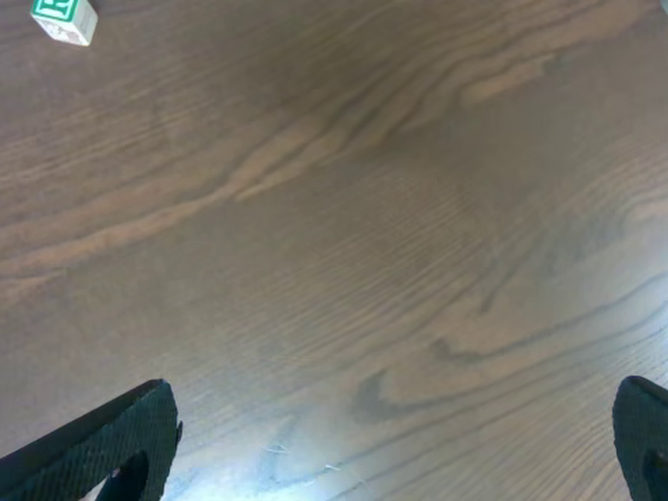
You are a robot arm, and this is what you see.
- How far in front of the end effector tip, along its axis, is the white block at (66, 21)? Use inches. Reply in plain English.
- In the gripper's forward direction, the gap from the tips to the white block at (66, 21) measures 12.4 inches.
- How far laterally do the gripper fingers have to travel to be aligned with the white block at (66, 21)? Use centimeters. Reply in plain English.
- Lining my fingers up with the white block at (66, 21) takes a sideways move of 25.2 centimeters left.
